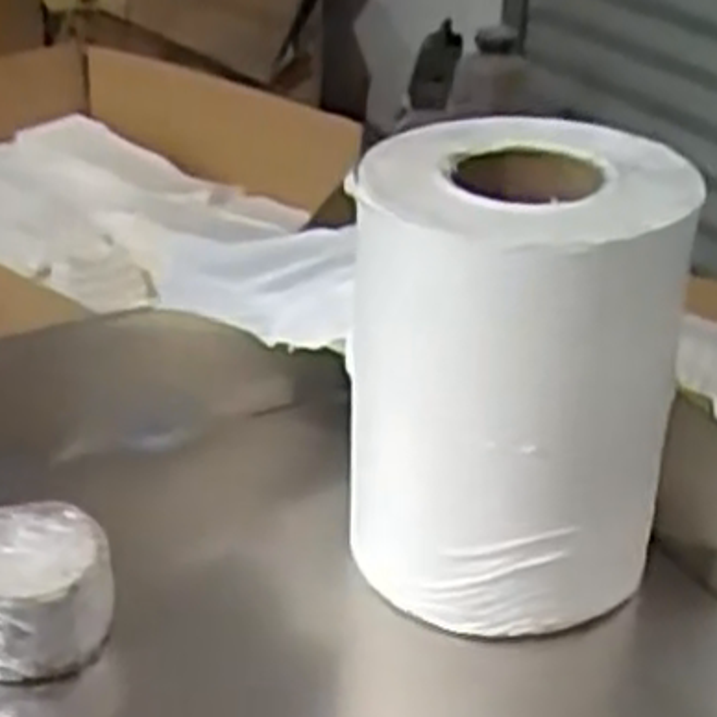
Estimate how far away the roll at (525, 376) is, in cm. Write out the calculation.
Endpoints: (525, 117), (525, 635)
Real size ≈ 27.4 cm
Size in the image = 635 − 117 = 518 px
Focal length ≈ 1300 px
Distance from the camera = focal length × real size / size in the image = 1300 × 27.4 / 518 = 68.8 cm
